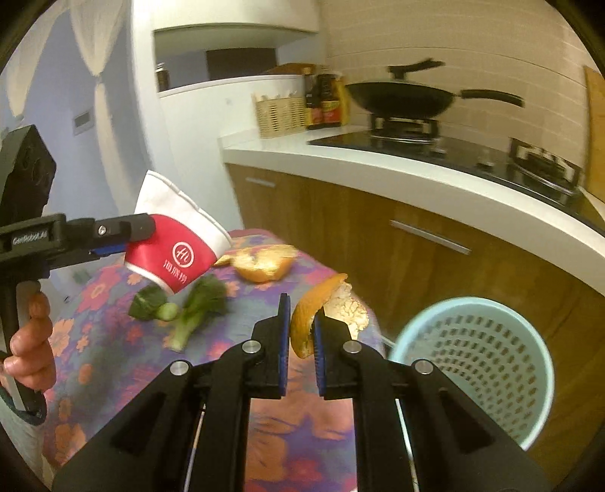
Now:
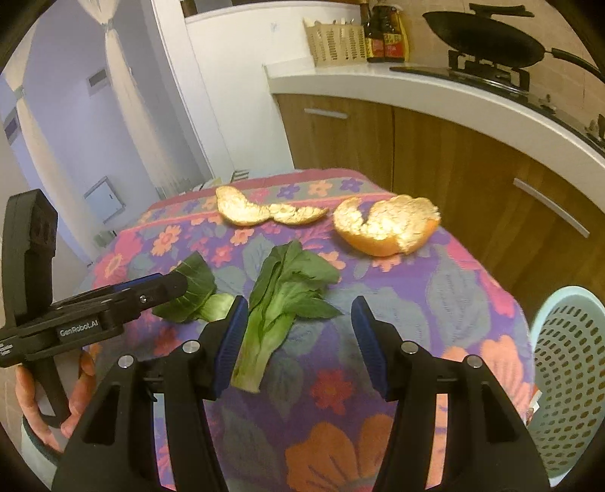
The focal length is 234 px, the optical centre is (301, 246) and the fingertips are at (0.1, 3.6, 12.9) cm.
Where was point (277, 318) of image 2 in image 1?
[195, 313]
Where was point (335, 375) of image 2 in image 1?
[222, 343]
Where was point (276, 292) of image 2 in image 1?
[195, 298]
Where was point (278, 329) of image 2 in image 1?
[196, 319]
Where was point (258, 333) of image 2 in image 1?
[184, 319]
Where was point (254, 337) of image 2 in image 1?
[181, 321]
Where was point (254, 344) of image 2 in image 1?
[181, 325]
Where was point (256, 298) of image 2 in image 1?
[185, 300]
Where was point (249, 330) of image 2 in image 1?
[179, 318]
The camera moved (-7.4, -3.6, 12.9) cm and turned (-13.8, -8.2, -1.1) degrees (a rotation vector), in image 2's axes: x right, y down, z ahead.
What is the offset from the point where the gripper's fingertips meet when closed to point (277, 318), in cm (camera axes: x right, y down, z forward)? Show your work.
In image 1: (195, 313)
Lens distortion: too large to triangulate
Depth by eye ~ 15.0 cm
Right of the camera ~ -1.6 cm
Down from the camera ~ 4.8 cm
Offset = (right, down, depth) - fingertips = (-1.6, 4.8, 15.0) - (0.1, 3.6, 12.9) = (-1.7, 1.2, 2.1) cm
Would the fingertips close on that exact spot? no
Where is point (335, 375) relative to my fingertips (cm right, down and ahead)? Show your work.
In image 1: (222, 343)
Lens distortion: large, but it mostly cancels out here
With the camera's turn undone = (222, 343) rotated by (13.8, 8.2, 1.1) degrees = (261, 279)
Shift in y = 279 - 375 = -96 px
Pixels from centre = 279 - 246 = 33 px
Depth = (focal length * move down - pixels from centre * move ahead) / shift = (234 * (-3.6) - 33 * 12.9) / (-96) = (-842.4 - 425.7) / (-96) = -1268.1 / (-96) = 13.2 cm
Right of the camera ~ 2.2 cm
Down from the camera ~ 8.2 cm
Offset = (right, down, depth) - fingertips = (2.2, 8.2, 13.2) - (0.1, 3.6, 12.9) = (2.1, 4.6, 0.3) cm
Would the fingertips close on that exact spot? no
